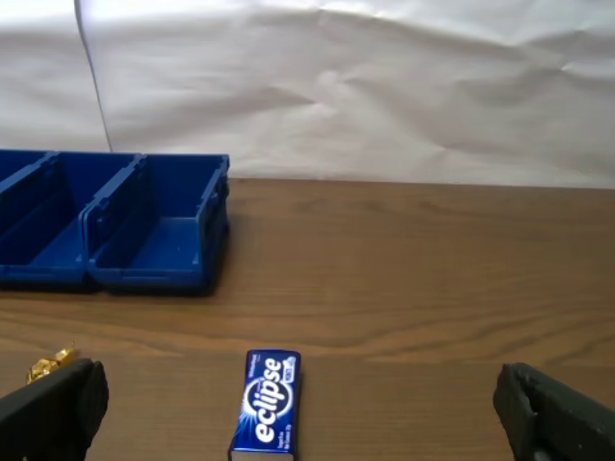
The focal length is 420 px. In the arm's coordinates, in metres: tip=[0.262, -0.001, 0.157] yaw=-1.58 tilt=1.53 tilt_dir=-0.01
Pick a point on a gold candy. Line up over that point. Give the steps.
Gold candy: pixel (64, 354)
Spot straight below the gripper: below the picture
Offset right in the picture ≈ -0.175 m
Offset up in the picture ≈ 0.144 m
Picture right, in the arm's axes = (cos(yaw), sin(yaw)) = (cos(-1.58), sin(-1.58)) = (-0.009, -1.000)
Picture up, in the arm's axes = (-sin(yaw), cos(yaw)) = (1.000, -0.009)
Move = offset right * picture right + offset up * picture up = -0.175 * (-0.009, -1.000) + 0.144 * (1.000, -0.009) = (0.146, 0.174) m
Goal = tip + move = (0.262, -0.001) + (0.146, 0.174) = (0.408, 0.173) m
Distance to move = sqrt(0.146^2 + 0.174^2) = 0.227 m
Lined up before the move (within 0.02 m)? 0.227 >= 0.02, so no
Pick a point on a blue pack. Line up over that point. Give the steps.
Blue pack: pixel (265, 428)
Spot straight below the gripper: below the picture
Offset right in the picture ≈ -0.022 m
Offset up in the picture ≈ 0.080 m
Picture right, in the arm's axes = (cos(yaw), sin(yaw)) = (cos(-1.58), sin(-1.58)) = (-0.009, -1.000)
Picture up, in the arm's axes = (-sin(yaw), cos(yaw)) = (1.000, -0.009)
Move = offset right * picture right + offset up * picture up = -0.022 * (-0.009, -1.000) + 0.080 * (1.000, -0.009) = (0.080, 0.021) m
Goal = tip + move = (0.262, -0.001) + (0.080, 0.021) = (0.342, 0.020) m
Distance to move = sqrt(0.080^2 + 0.021^2) = 0.083 m
Lined up before the move (within 0.02 m)? 0.083 >= 0.02, so no
